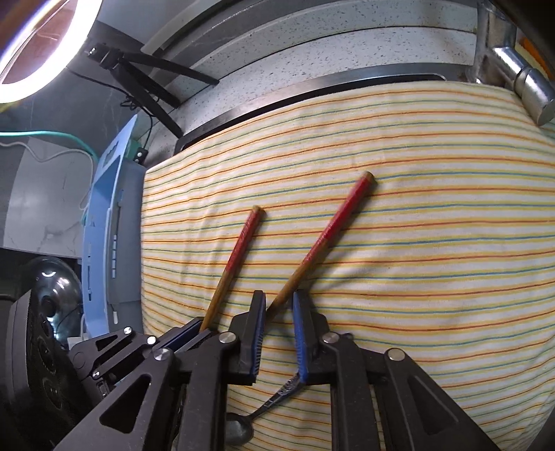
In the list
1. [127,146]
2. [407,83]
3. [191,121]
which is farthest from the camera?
[191,121]

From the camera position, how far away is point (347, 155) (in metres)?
0.12

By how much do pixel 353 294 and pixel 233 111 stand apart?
0.24 m

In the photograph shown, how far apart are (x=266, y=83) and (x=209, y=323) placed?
0.27 m

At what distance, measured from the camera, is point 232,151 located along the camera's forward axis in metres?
0.16

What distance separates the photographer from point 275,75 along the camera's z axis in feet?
0.67

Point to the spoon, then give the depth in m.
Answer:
(264,409), 0.122 m

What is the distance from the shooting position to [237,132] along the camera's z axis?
0.16 meters

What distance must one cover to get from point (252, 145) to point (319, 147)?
0.06 m

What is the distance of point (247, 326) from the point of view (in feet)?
0.30

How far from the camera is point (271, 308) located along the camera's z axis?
12.9 centimetres

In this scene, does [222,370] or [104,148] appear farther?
[104,148]

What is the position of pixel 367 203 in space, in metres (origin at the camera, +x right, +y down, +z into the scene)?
(0.049, -0.021, 0.109)

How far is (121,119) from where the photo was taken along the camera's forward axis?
312mm

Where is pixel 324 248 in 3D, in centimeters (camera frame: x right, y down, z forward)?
(2.5, 0.4, 11.7)

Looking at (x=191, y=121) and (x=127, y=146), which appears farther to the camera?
(x=191, y=121)

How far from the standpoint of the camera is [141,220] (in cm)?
22.2

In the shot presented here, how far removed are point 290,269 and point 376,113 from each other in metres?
0.11
